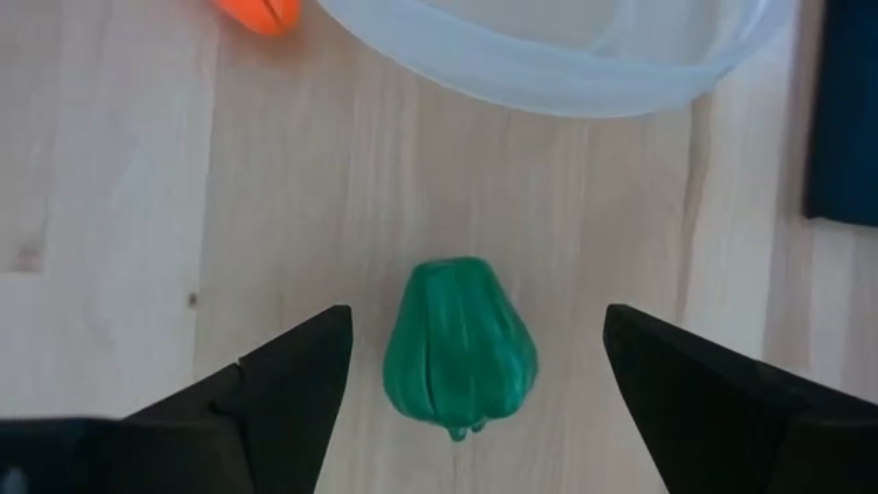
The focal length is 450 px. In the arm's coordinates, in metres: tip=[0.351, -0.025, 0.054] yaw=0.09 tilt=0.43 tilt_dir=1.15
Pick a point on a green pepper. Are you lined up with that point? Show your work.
Green pepper: pixel (461, 350)
Spot straight below the gripper: (454, 315)
Offset right in the image ≈ 0.001 m
Offset up in the image ≈ -0.010 m
Image right, in the arm's axes = (cos(yaw), sin(yaw)) = (cos(0.09), sin(0.09)) = (0.996, 0.090)
Image up, in the arm's axes = (-sin(yaw), cos(yaw)) = (-0.090, 0.996)
Move = offset right * image right + offset up * image up = 0.001 * (0.996, 0.090) + (-0.010) * (-0.090, 0.996) = (0.002, -0.010) m
New position = tip + move = (0.351, -0.025) + (0.002, -0.010) = (0.353, -0.035) m
Length of the move = sqrt(0.002^2 + (-0.010)^2) = 0.010 m
Lined up (within 0.02 m)? 0.010 < 0.02, so yes
